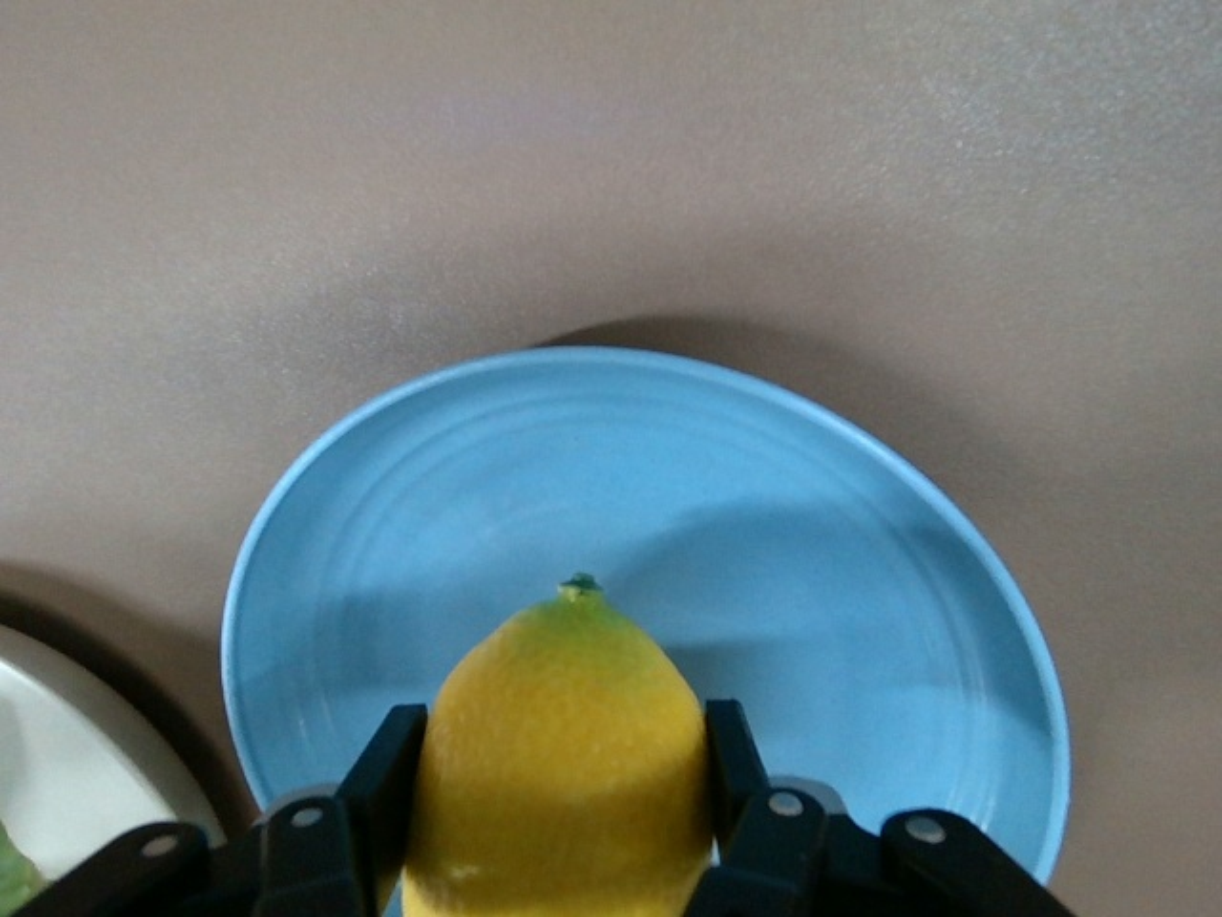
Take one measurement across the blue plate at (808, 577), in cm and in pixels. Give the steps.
True size ≈ 18.5 cm
Edge pixels: (239, 557), (1039, 634)
Size in the image = √((1039 - 239)² + (634 - 557)²) = 804 px
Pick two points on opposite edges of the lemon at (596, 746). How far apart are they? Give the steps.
True size ≈ 5.0 cm
Edge pixels: (424, 746), (705, 746)
Size in the image = 705 - 424 = 281 px
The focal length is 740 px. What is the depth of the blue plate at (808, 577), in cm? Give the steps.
Distance = focal length × true size / size in the image = 740 × 18.5 / 804 = 17.0 cm
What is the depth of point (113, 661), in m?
0.25
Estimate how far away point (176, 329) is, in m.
0.20
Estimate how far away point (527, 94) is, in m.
0.16
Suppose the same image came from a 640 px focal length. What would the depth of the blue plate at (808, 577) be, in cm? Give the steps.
Distance = focal length × true size / size in the image = 640 × 18.5 / 804 = 14.7 cm
